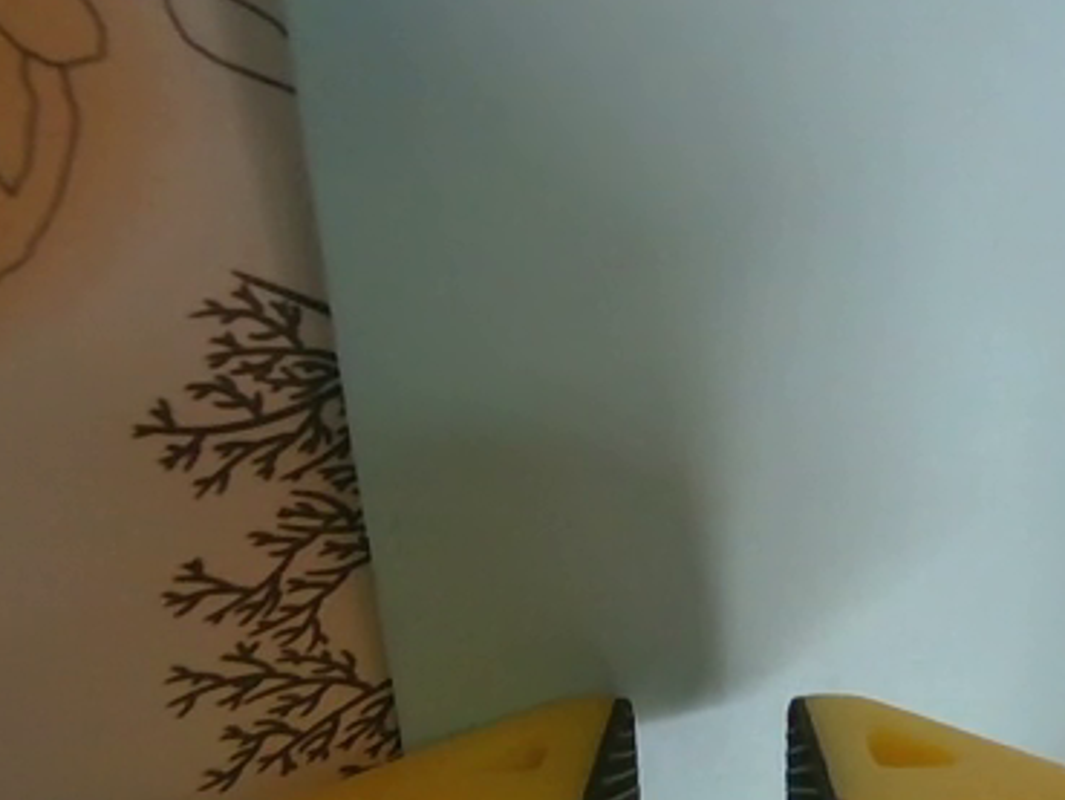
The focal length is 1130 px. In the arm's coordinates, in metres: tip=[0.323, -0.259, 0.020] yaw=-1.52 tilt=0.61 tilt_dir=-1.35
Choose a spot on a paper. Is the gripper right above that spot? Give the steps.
Paper: pixel (798, 157)
Going straight down, the gripper lands at: (680, 711)
Error right in the picture ≈ 0.010 m
Error up in the picture ≈ 0.048 m
Picture right, in the arm's axes = (cos(yaw), sin(yaw)) = (cos(-1.52), sin(-1.52)) = (0.051, -0.999)
Picture up, in the arm's axes = (-sin(yaw), cos(yaw)) = (0.999, 0.051)
Move = error right × picture right + error up × picture up = 0.010 × (0.051, -0.999) + 0.048 × (0.999, 0.051) = (0.048, -0.008) m
Goal = tip + move = (0.323, -0.259) + (0.048, -0.008) = (0.371, -0.267) m
Length of the move = √(0.048² + (-0.008)²) = 0.049 m
Lined up (within 0.02 m)? 0.049 ≥ 0.02, so no
